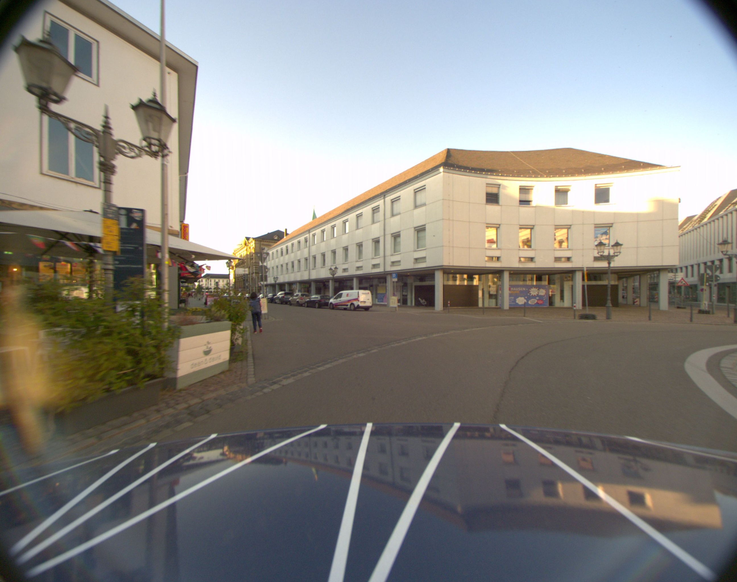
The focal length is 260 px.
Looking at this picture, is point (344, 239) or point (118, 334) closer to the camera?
point (118, 334)

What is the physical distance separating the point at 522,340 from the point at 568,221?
1984 centimetres

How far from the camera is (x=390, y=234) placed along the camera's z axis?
85.4 ft

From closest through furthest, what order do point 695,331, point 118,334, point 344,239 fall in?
point 118,334, point 695,331, point 344,239

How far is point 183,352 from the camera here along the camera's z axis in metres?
4.10

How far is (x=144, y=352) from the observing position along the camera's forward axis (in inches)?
130

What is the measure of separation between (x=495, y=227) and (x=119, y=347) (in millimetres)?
24413

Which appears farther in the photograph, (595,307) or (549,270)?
(595,307)

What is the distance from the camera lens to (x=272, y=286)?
2477 inches

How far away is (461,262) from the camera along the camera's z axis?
2136 cm

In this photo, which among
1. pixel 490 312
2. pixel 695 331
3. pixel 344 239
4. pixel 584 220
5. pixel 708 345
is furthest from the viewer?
pixel 344 239

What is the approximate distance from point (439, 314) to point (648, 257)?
1830 cm

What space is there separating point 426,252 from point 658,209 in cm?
1901

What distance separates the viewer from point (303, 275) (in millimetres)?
44761

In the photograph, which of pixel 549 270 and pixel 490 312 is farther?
pixel 549 270

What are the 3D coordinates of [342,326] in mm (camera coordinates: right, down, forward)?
(-1315, 1589, 12543)

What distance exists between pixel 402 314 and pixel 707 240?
187 feet

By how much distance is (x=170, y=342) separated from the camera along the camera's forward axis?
11.8 feet

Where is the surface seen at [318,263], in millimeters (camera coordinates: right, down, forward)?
(-7888, -4666, 39753)

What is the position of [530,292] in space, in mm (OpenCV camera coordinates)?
(15944, -108, 25607)

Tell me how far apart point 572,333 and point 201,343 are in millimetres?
12117

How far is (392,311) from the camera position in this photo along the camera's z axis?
23.3 m

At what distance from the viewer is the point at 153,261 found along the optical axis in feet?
16.9
